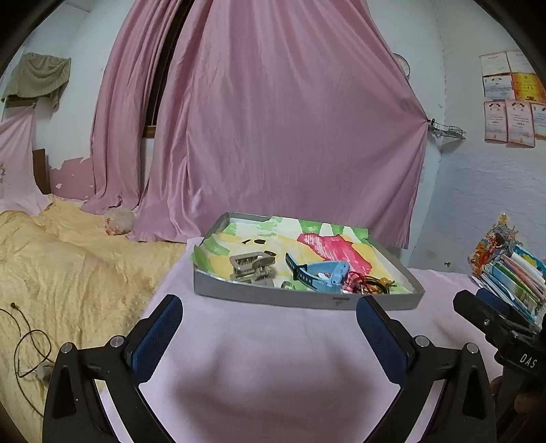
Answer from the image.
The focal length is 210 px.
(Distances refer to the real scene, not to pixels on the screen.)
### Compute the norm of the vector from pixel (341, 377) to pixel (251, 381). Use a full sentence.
Going straight from pixel (341, 377) to pixel (251, 381) covers 8.6 centimeters.

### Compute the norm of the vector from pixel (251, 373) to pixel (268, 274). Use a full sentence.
Going straight from pixel (251, 373) to pixel (268, 274) covers 13.6 centimeters.

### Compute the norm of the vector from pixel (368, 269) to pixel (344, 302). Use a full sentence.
Going straight from pixel (368, 269) to pixel (344, 302) covers 16.2 centimeters.

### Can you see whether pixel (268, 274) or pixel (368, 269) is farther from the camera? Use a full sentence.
Comparing pixel (268, 274) with pixel (368, 269), the object at greater depth is pixel (368, 269).

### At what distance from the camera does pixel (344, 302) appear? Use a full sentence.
The distance between the lens and pixel (344, 302) is 24.6 centimeters.

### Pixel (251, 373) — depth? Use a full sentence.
Seen from the camera, pixel (251, 373) lies at a depth of 15.8 centimeters.

